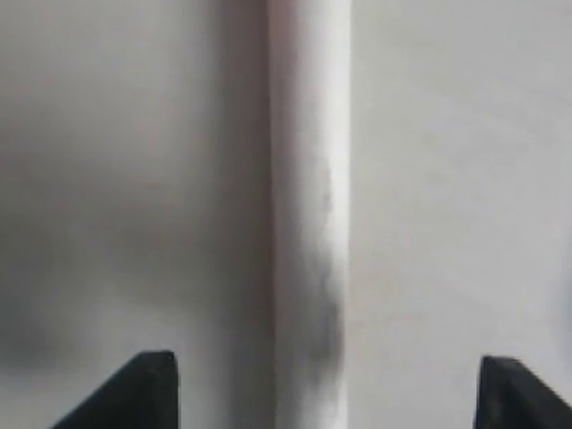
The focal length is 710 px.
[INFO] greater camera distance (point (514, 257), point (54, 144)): point (514, 257)
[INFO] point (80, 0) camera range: 4.7 inches
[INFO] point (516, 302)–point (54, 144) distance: 3.8 inches
